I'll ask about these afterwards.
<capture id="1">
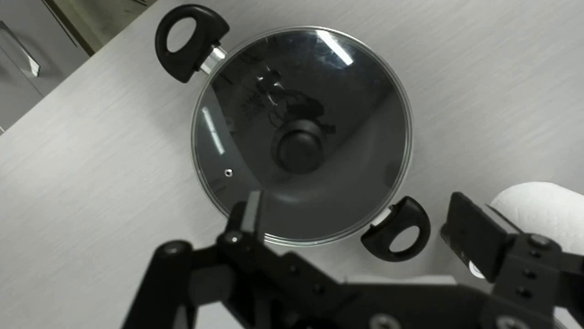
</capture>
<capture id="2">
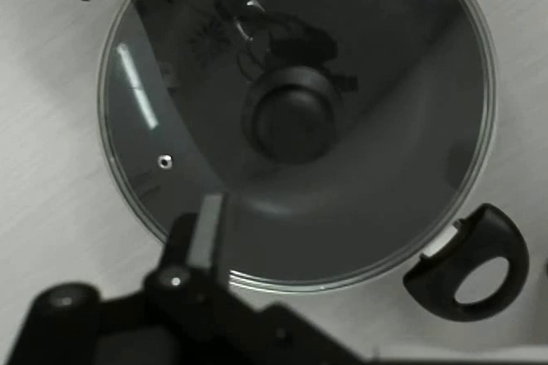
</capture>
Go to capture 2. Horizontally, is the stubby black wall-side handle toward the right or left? Right
